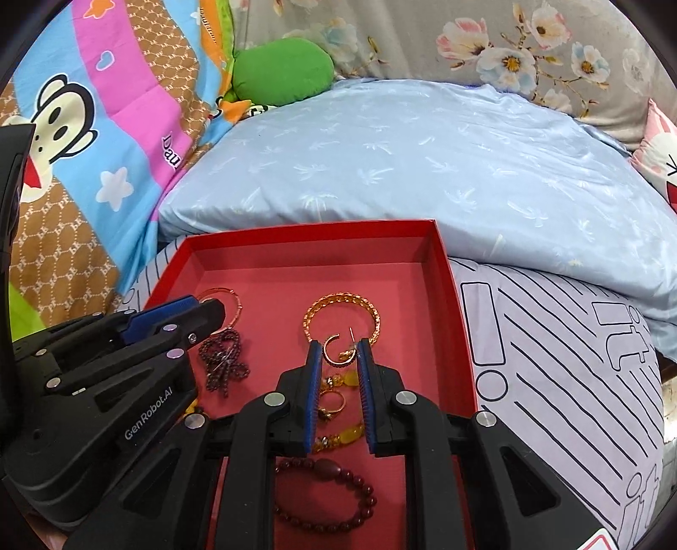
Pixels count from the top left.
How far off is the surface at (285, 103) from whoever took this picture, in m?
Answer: 0.644 meters, roughly.
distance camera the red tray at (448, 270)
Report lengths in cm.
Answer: The red tray at (448, 270) sits about 16.3 centimeters away.
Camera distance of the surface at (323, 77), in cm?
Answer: Its depth is about 66.2 centimeters.
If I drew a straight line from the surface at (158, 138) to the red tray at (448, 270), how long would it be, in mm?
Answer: Estimated: 451 millimeters.
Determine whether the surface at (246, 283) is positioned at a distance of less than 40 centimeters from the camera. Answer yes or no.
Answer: Yes
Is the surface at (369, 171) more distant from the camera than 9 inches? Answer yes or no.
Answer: Yes
